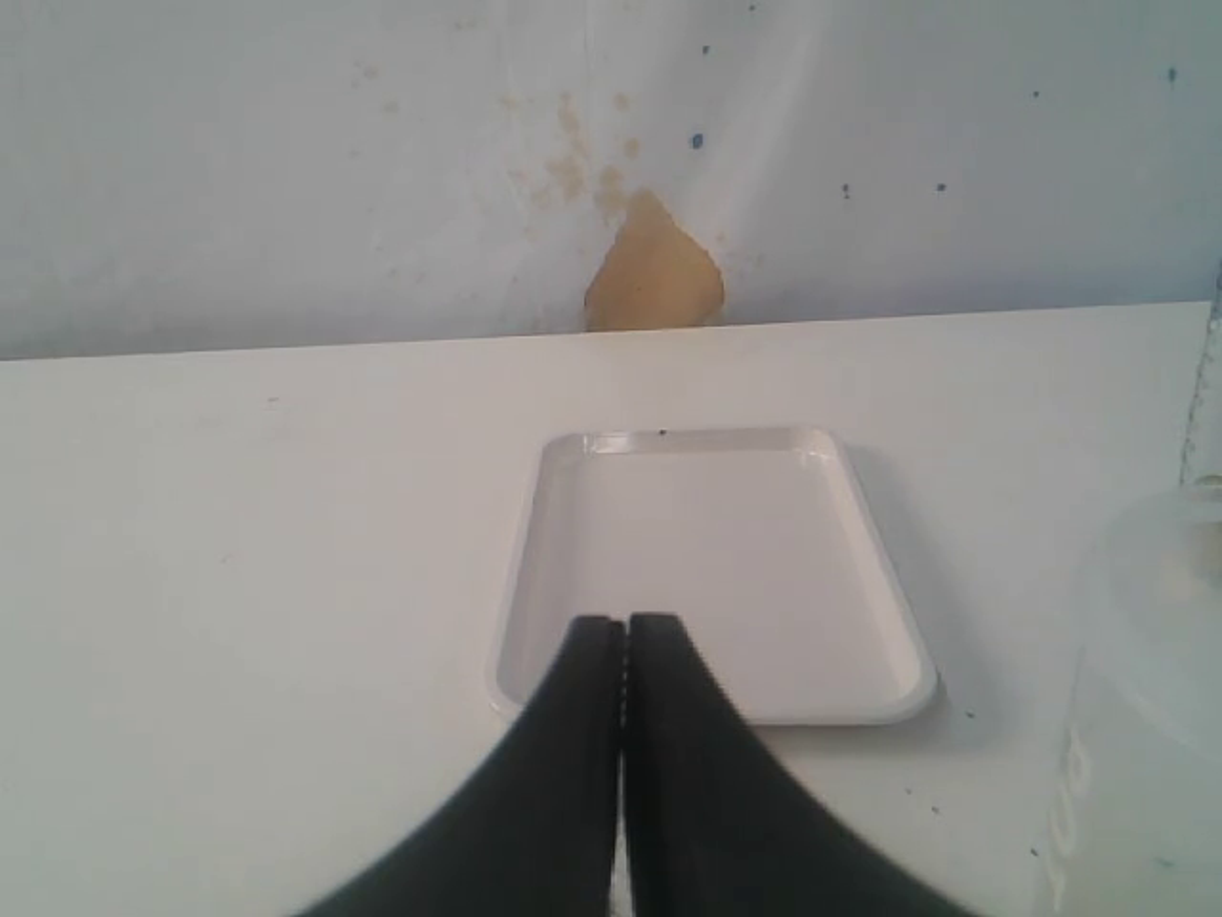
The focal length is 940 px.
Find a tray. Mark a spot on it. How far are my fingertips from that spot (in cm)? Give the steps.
Where the fingertips would meet: pixel (620, 666), depth ≈ 12.0 cm
Tray: pixel (716, 545), depth ≈ 46.8 cm
Forward = object depth - fingertip depth = 46.8 - 12.0 = 34.8 cm
Right of the fingertips ≈ 5.3 cm
Down from the fingertips ≈ 3.2 cm
Straight-line distance = √(forward² + right² + down²) = √(34.8² + 5.3² + 3.2²) = 35.3 cm
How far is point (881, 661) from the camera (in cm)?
39.1
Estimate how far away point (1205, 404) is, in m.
0.552
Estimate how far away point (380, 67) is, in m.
0.650
